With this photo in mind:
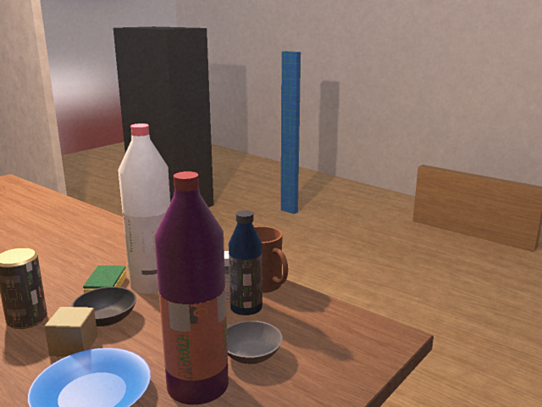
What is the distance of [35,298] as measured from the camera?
0.890 m

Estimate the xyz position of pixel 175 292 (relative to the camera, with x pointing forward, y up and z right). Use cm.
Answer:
(66.8, -11.1, -11.9)

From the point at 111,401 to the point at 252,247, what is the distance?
32.0 cm

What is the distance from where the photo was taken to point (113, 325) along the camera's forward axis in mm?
908

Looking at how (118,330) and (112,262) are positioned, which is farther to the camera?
(112,262)

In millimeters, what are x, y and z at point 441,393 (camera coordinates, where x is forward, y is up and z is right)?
(2126, -756, 678)

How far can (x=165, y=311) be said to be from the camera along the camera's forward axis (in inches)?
27.16

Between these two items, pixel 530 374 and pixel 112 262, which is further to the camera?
pixel 530 374

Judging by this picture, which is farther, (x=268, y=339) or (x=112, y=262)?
(x=112, y=262)

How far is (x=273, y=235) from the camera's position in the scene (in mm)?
1044

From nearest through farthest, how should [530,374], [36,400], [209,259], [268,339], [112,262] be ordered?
1. [209,259]
2. [36,400]
3. [268,339]
4. [112,262]
5. [530,374]

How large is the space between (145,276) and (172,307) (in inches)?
13.18

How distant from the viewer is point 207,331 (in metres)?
0.693

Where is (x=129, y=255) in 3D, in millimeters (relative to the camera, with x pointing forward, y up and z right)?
(997, -97, -264)

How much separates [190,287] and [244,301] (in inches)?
10.86

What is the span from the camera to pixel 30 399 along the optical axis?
2.306 feet

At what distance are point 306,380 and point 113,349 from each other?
29.1 centimetres

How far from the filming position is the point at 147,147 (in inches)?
37.04

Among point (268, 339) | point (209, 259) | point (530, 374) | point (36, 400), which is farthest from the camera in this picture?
point (530, 374)

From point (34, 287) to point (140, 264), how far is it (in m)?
0.184

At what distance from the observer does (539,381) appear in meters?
2.199

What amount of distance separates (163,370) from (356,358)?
29.4 centimetres

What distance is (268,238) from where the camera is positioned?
1.052 metres
